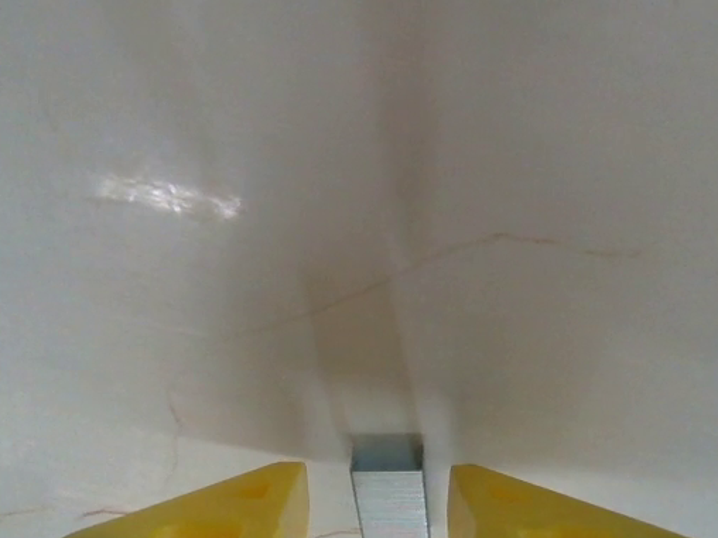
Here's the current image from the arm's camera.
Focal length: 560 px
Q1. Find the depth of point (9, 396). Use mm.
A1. 99 mm

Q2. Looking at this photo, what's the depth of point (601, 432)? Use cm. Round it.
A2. 9 cm

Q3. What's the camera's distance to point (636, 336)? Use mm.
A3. 81 mm

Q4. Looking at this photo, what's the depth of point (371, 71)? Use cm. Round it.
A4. 7 cm

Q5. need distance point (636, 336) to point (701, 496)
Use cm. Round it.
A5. 4 cm

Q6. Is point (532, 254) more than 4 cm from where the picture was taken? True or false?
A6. true

